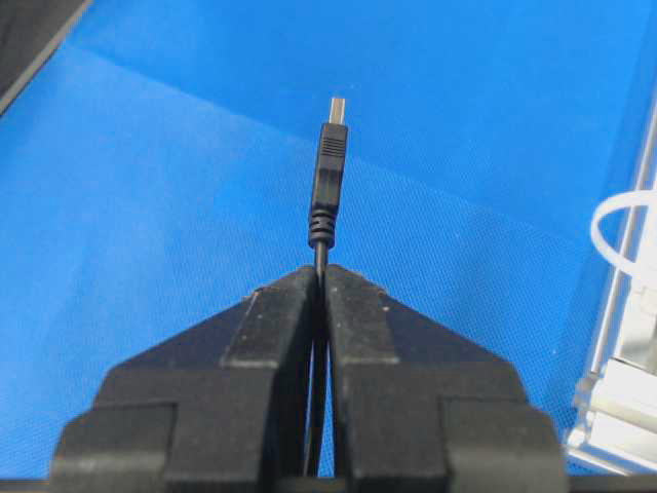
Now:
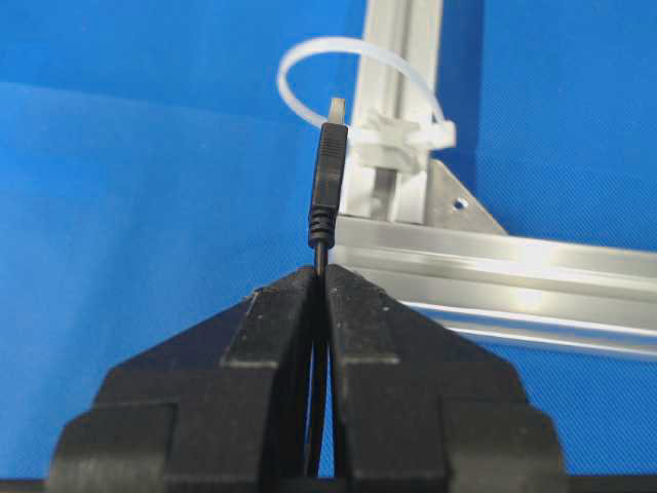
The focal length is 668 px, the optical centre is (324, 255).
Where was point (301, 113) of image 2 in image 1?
[602, 251]
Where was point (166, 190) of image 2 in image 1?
[413, 274]
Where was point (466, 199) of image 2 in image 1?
out of view
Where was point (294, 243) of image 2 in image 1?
[538, 364]
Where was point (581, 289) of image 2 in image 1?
out of view
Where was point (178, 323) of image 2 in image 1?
hidden
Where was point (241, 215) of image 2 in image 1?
[487, 319]
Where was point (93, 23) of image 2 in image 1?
[363, 80]
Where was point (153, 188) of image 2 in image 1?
[400, 269]
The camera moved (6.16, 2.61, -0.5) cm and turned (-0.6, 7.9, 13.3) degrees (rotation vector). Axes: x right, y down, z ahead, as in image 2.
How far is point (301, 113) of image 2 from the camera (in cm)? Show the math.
In image 1: (602, 251)
Lens distortion: small
Corrected for the turn = (602, 251) rotated by (0.6, -7.9, -13.3) degrees = (491, 194)
Disparity in x = 491 − 301 = 190 px
Pixels from centre = 491 − 324 = 167 px
Depth = (focal length × move right − pixels from centre × move ahead) ÷ disparity = (668 × 6.16 − 167 × (-0.5)) ÷ 190 = (4114.88 − (-83.5)) ÷ 190 = 4198.38 ÷ 190 = 22.1 cm
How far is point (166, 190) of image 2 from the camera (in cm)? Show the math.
In image 1: (413, 274)
Lens distortion: small
Corrected for the turn = (413, 274) rotated by (0.6, -7.9, -13.3) degrees = (322, 257)
Disparity in x = 322 − 166 = 156 px
Pixels from centre = 322 − 324 = -2 px
Depth = (focal length × move right − pixels from centre × move ahead) ÷ disparity = (668 × 6.16 − (-2) × (-0.5)) ÷ 156 = (4114.88 − 1) ÷ 156 = 4113.88 ÷ 156 = 26.4 cm
